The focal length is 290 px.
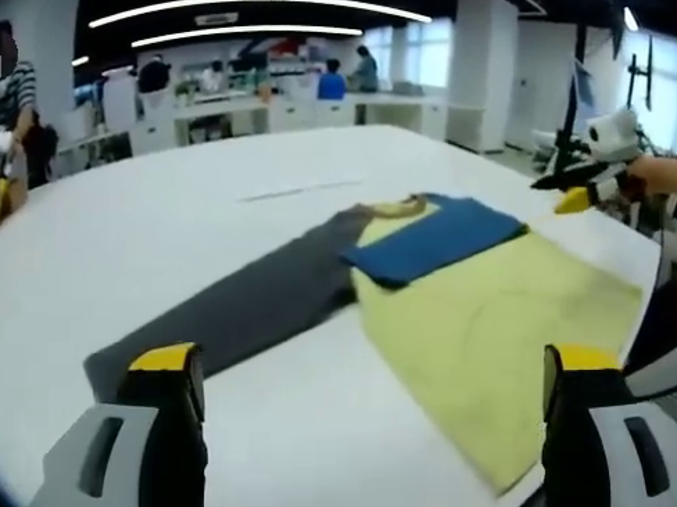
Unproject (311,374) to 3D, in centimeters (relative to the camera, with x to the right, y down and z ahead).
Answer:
(-2.4, 10.1, 23.1)

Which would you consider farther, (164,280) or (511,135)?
(511,135)

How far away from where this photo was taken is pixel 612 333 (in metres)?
0.22

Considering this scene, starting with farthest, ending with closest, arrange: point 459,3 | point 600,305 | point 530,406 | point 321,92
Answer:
point 459,3 → point 321,92 → point 600,305 → point 530,406

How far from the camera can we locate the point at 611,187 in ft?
0.75

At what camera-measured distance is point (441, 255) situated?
362 millimetres

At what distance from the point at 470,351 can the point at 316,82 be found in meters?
2.63

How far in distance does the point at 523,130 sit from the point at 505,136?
37.1cm

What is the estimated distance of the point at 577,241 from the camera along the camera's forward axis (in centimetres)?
39.3

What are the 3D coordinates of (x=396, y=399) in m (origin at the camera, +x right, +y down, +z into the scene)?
(0.042, 0.116, 0.209)

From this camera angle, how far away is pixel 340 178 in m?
0.62

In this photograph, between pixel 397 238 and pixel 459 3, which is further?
pixel 459 3

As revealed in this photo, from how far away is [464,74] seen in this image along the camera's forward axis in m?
3.56

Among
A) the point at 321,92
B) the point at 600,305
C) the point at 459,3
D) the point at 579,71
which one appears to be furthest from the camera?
the point at 459,3

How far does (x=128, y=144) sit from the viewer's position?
5.786ft

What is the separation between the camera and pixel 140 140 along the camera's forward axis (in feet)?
5.74

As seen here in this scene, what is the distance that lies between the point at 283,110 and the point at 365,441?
7.974ft

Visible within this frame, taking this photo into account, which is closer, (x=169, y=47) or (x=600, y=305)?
(x=600, y=305)

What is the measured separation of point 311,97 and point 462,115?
2.66 metres

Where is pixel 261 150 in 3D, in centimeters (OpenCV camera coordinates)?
(-23.6, -30.2, 82.3)

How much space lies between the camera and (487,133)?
12.232 ft

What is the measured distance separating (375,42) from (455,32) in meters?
2.34

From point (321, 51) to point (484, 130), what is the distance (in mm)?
3850
